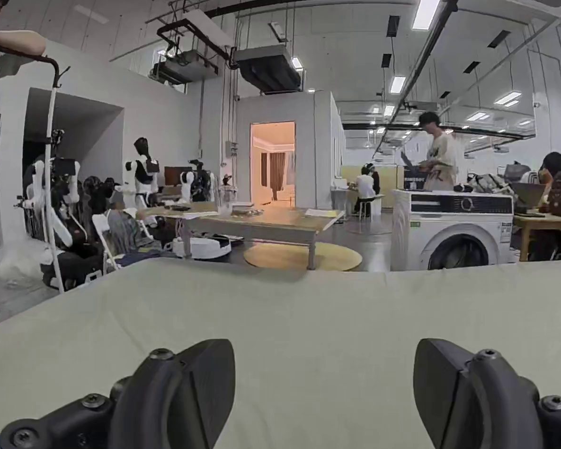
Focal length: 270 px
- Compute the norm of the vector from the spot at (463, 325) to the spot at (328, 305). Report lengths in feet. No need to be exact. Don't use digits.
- one foot
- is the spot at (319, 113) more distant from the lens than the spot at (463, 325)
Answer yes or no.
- yes
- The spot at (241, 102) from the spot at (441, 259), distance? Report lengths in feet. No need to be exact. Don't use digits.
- twenty-one feet
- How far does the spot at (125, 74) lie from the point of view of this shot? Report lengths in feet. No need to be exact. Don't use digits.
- thirteen feet
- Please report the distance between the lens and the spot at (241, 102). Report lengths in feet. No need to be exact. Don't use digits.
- twenty feet
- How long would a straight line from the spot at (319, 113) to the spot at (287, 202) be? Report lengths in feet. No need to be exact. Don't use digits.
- seven feet
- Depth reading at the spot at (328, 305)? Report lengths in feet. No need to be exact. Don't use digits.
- two feet
